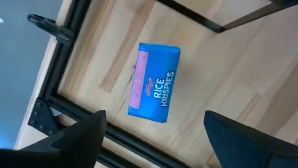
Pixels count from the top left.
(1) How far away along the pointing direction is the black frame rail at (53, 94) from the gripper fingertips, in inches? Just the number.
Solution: 6.9
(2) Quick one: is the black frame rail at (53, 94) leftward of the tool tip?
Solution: Yes.
